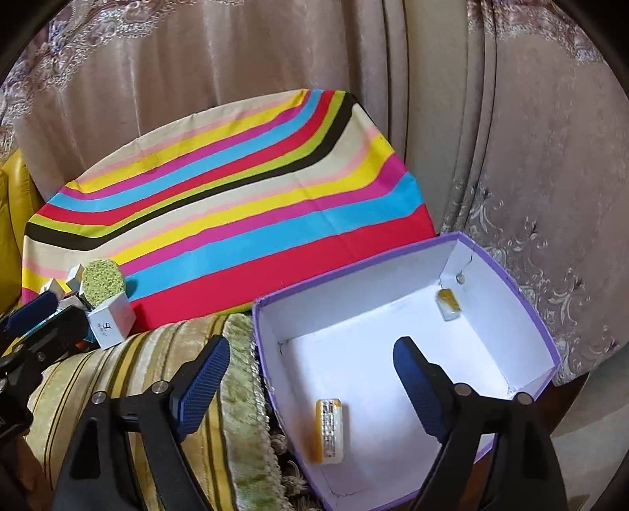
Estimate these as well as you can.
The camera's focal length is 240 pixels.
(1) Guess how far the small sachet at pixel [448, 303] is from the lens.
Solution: 335 mm
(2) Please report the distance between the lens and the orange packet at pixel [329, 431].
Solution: 210 mm
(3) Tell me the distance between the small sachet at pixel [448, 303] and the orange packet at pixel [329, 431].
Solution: 261 mm
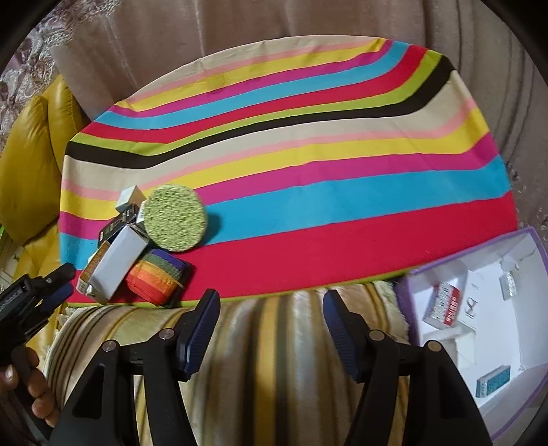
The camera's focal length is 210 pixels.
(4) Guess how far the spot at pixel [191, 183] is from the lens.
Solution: 310 mm
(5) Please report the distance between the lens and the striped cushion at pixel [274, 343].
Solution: 122 mm
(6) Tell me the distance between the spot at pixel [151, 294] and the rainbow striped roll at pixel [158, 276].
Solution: 20 mm
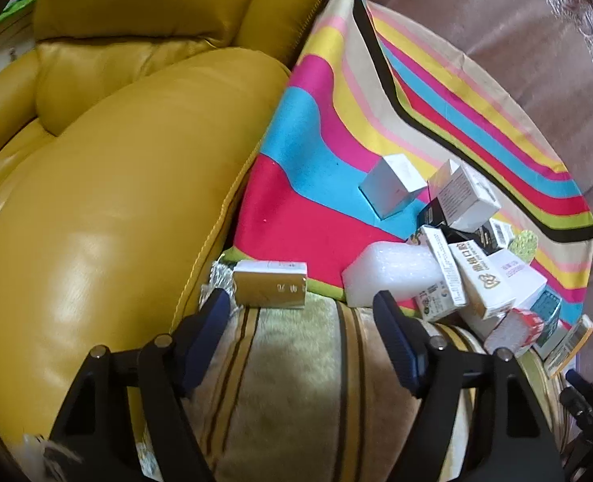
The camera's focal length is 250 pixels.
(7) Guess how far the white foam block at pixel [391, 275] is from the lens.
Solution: 129 mm
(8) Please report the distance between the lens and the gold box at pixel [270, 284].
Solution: 133 mm
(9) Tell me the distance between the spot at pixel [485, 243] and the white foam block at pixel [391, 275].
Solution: 143 mm
